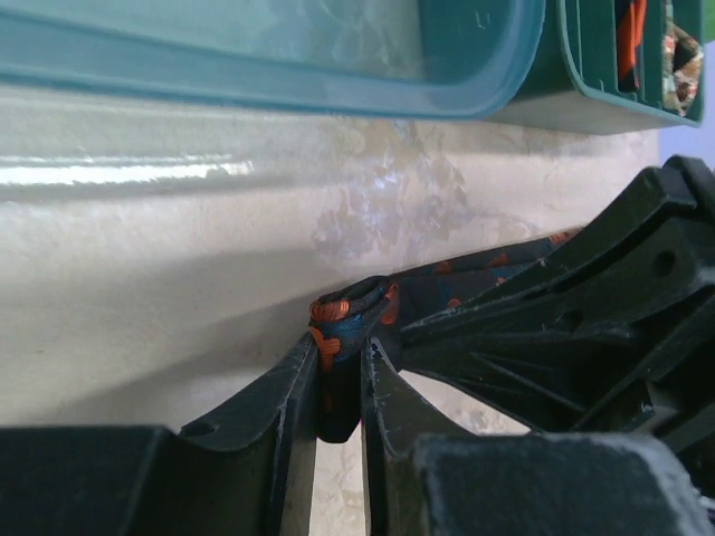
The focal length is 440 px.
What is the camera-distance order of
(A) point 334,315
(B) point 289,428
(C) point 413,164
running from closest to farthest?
(B) point 289,428, (A) point 334,315, (C) point 413,164

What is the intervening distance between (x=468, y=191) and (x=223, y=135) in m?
0.169

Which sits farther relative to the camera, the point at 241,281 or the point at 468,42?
the point at 468,42

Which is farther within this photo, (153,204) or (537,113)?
(537,113)

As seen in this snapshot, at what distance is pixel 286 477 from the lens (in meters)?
0.072

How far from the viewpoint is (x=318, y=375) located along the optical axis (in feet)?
0.408

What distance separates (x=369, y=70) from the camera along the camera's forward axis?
22.5 cm

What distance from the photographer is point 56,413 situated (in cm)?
13.6

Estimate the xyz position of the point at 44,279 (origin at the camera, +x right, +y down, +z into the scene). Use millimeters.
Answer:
(-100, 2, 134)

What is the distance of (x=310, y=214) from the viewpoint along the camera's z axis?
0.202m

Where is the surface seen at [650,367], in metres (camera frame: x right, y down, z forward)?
(0.090, 0.030, 0.135)

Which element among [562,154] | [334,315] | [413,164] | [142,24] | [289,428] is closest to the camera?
[289,428]

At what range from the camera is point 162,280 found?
0.517 ft

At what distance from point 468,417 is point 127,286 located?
0.228 meters

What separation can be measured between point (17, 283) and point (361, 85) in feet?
0.385

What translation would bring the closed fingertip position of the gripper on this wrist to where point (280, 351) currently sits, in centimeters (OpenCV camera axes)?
(-2.9, 1.1, 4.4)

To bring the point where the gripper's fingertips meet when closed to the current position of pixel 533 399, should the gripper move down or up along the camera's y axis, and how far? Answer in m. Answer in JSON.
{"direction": "down", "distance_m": 0.028}

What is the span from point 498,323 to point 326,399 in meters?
0.071

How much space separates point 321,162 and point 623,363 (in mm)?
148

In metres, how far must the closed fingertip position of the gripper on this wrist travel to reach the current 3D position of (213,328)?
0.056

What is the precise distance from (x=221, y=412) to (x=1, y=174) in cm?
10.7

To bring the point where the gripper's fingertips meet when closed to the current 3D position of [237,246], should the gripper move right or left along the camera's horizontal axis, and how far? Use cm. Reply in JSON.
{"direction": "left", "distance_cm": 4.4}

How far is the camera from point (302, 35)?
19.6 centimetres

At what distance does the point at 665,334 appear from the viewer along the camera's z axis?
0.126 m

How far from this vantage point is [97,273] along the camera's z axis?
144 mm

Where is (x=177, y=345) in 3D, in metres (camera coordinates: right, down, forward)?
(-0.070, 0.028, 0.161)

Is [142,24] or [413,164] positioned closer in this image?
[142,24]
